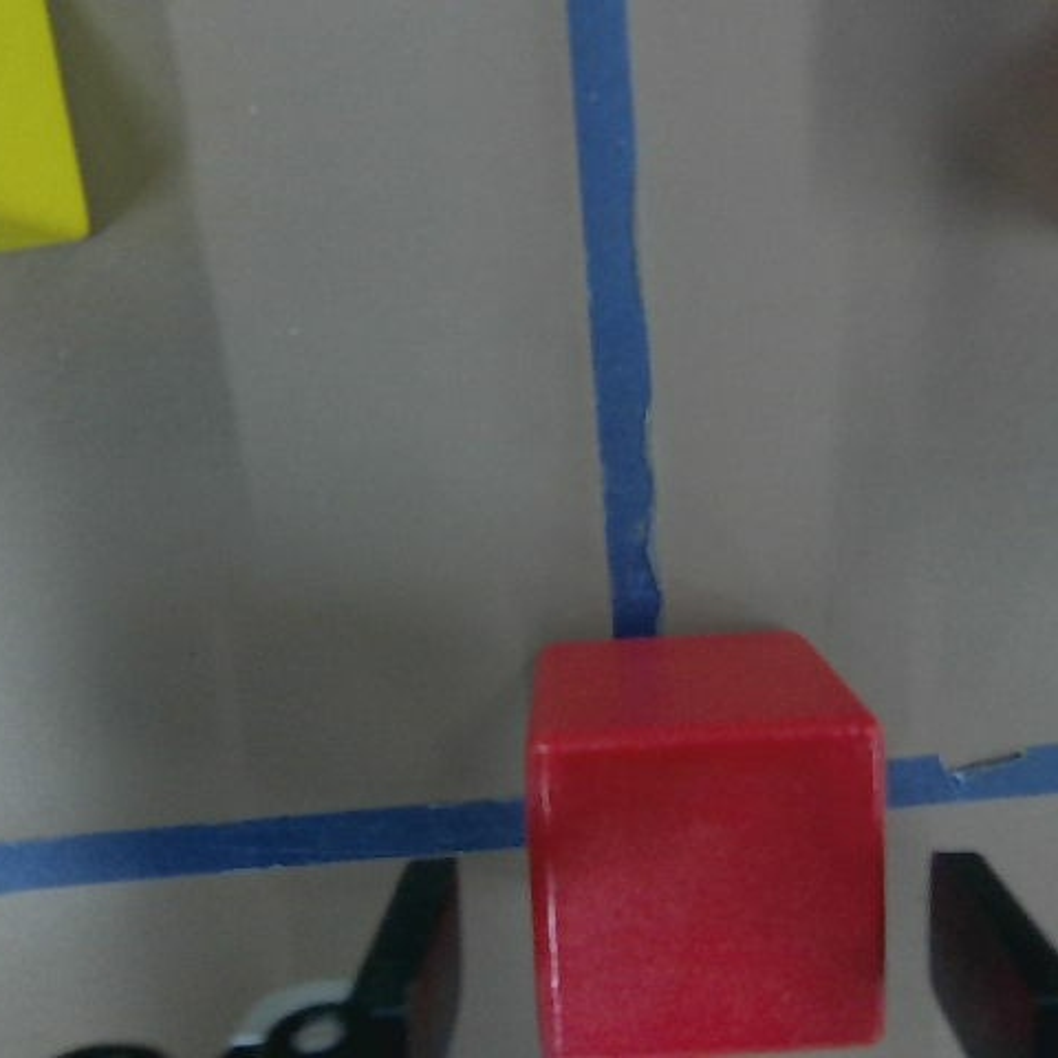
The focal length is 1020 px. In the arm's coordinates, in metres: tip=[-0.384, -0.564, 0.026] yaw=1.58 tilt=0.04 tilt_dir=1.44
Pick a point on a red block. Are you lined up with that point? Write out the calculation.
Red block: at (704, 799)
Where the gripper would land: (689, 899)
Error right in the picture ≈ 0.000 m
Error up in the picture ≈ 0.024 m
Picture right, in the arm's axes = (cos(yaw), sin(yaw)) = (cos(1.58), sin(1.58)) = (-0.009, 1.000)
Picture up, in the arm's axes = (-sin(yaw), cos(yaw)) = (-1.000, -0.009)
Move = error right × picture right + error up × picture up = 0.000 × (-0.009, 1.000) + 0.024 × (-1.000, -0.009) = (-0.024, 0.000) m
Goal = tip + move = (-0.384, -0.564) + (-0.024, 0.000) = (-0.408, -0.564) m
Distance to move = √((-0.024)² + 0.000²) = 0.024 m
Lined up (within 0.02 m)? 0.024 ≥ 0.02, so no
